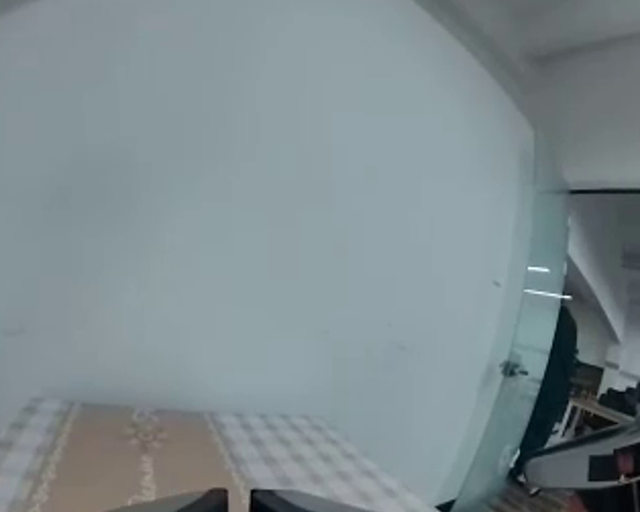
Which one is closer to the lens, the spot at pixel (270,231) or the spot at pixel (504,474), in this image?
The spot at pixel (270,231)
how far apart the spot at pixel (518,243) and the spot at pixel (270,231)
About 156.5 centimeters
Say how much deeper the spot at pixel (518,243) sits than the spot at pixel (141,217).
About 108.8 centimeters
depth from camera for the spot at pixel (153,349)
About 66.0 centimeters
